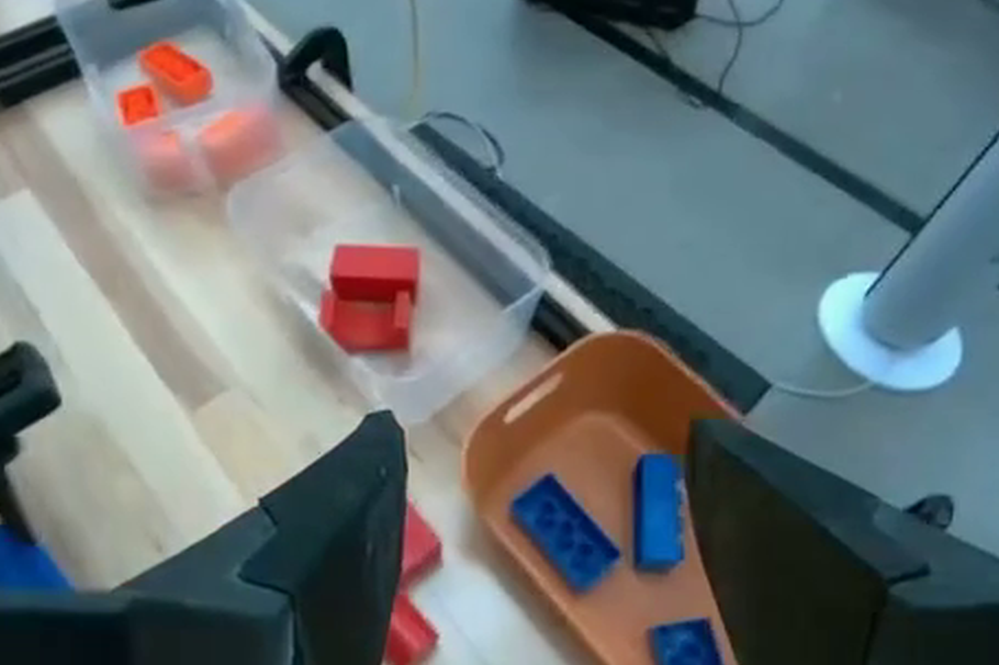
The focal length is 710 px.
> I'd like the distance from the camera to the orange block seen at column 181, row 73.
621 millimeters
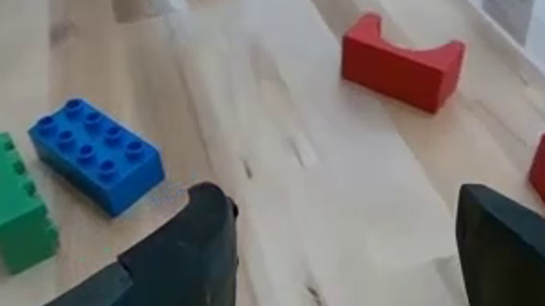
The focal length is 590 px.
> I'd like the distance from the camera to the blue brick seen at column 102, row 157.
276 millimeters
